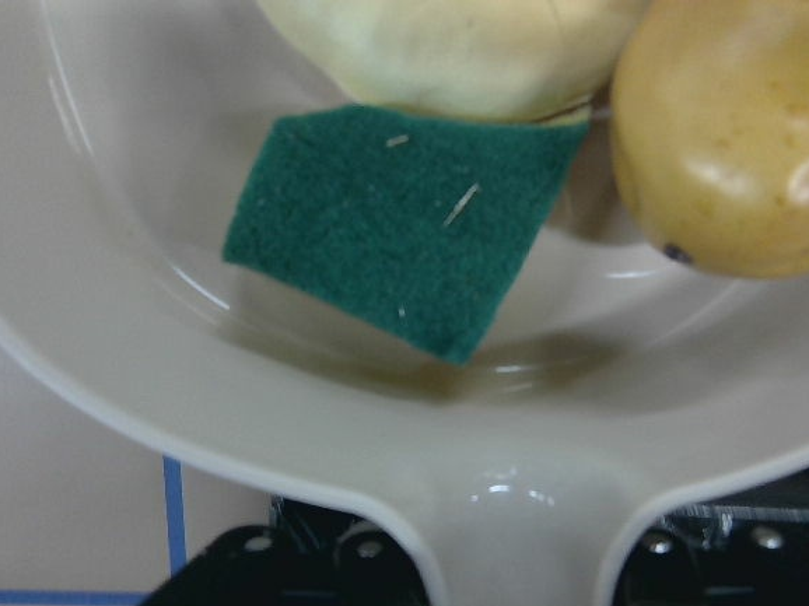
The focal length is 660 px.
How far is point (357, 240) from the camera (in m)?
0.15
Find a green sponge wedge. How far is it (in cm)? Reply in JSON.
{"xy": [401, 217], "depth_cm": 14.9}
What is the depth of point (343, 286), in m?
0.15
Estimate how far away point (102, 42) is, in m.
0.16
